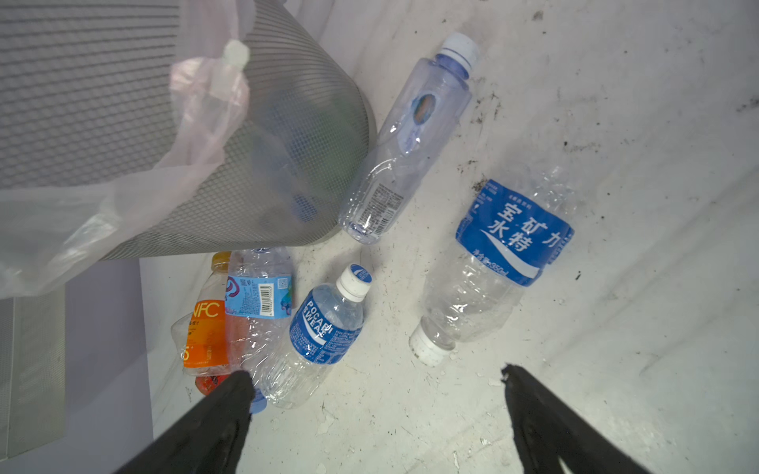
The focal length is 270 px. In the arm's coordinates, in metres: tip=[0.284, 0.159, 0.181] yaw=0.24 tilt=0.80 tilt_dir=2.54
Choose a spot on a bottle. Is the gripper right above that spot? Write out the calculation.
Bottle: at (436, 96)
Going straight down, the gripper lands at: (463, 319)
Gap right in the picture ≈ -0.018 m
Gap up in the picture ≈ 0.164 m
Picture right, in the arm's axes = (cos(yaw), sin(yaw)) = (cos(0.24), sin(0.24)) = (0.971, 0.238)
Picture up, in the arm's axes = (-sin(yaw), cos(yaw)) = (-0.238, 0.971)
Move = gap right × picture right + gap up × picture up = -0.018 × (0.971, 0.238) + 0.164 × (-0.238, 0.971) = (-0.057, 0.155) m
Target = tip + move = (0.284, 0.159) + (-0.057, 0.155) = (0.227, 0.314) m
Length of the move = √((-0.057)² + 0.155²) = 0.165 m
Lined up (within 0.02 m)? 0.165 ≥ 0.02, so no
